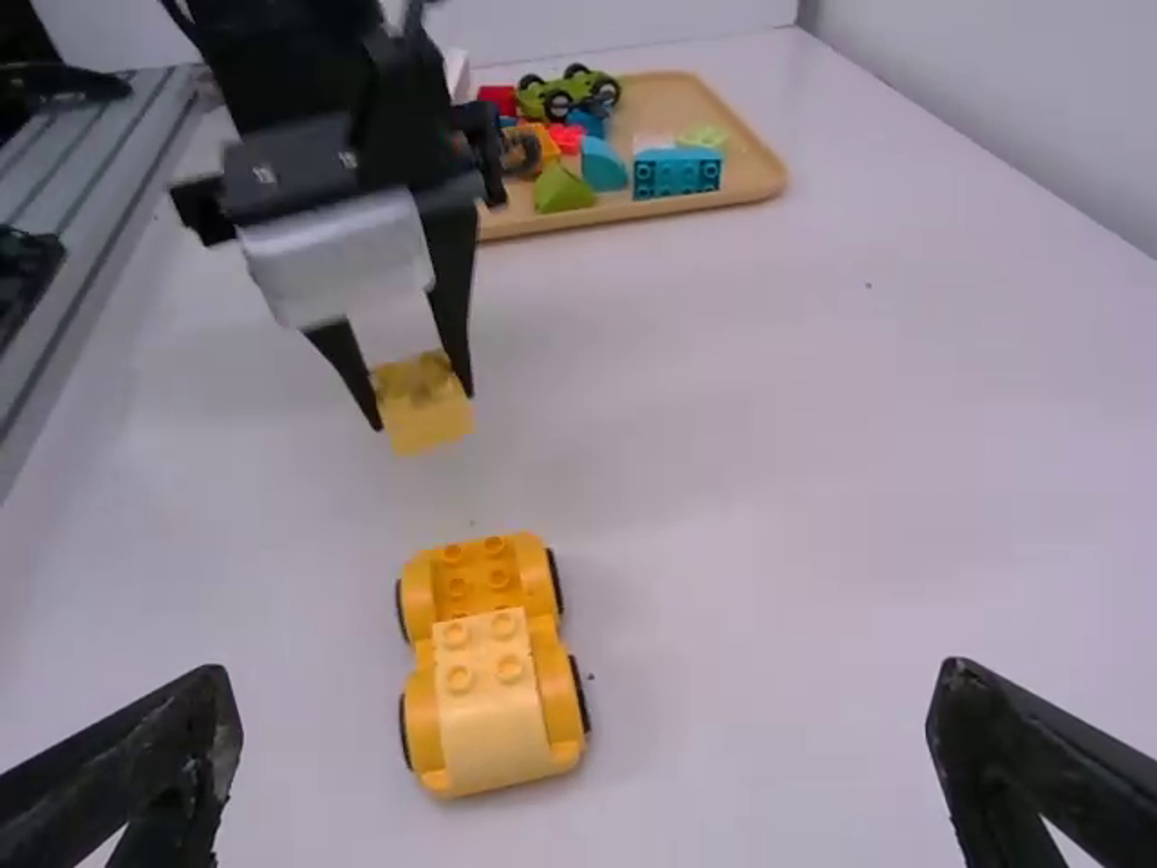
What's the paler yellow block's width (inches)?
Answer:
2.1 in.
